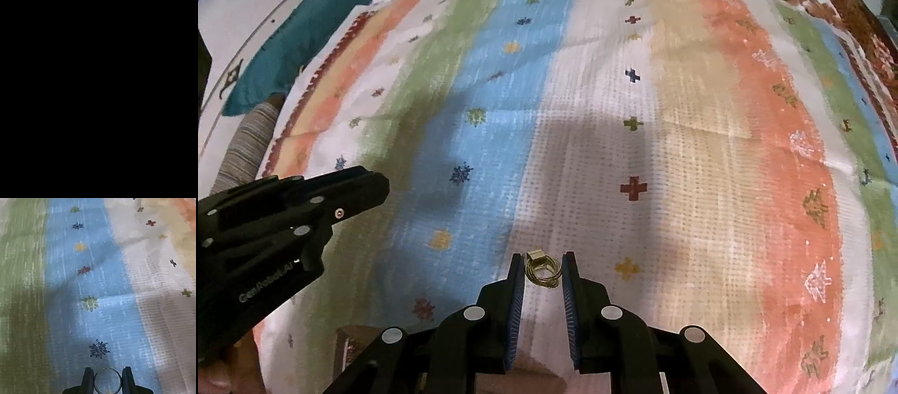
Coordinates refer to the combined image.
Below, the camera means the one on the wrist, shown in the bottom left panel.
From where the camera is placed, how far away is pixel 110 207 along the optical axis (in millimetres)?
379

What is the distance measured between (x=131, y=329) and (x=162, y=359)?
51 mm

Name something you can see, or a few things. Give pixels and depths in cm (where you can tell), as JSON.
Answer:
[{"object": "striped cloth", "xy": [11, 284], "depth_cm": 25.5}, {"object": "thin ring", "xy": [107, 382]}]

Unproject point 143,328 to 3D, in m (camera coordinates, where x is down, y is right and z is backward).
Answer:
(0.038, 0.055, -0.224)

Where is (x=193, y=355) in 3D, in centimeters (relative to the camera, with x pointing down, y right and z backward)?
(7.0, 11.7, -20.4)

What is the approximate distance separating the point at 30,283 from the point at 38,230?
4.97 inches

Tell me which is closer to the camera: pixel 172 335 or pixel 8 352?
pixel 8 352

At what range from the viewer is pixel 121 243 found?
311 mm

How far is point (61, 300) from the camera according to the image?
9.52 inches

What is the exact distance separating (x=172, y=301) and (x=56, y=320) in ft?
0.51

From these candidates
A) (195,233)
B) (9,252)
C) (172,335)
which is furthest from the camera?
(195,233)

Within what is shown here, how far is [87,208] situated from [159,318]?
275 millimetres

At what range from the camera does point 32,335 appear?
0.701 ft

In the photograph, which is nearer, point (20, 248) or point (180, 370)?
point (180, 370)

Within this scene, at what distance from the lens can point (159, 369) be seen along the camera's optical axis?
195 mm

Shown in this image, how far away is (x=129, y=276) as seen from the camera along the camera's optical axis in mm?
266

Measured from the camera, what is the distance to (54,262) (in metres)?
0.28

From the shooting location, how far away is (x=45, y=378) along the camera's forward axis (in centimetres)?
18.6
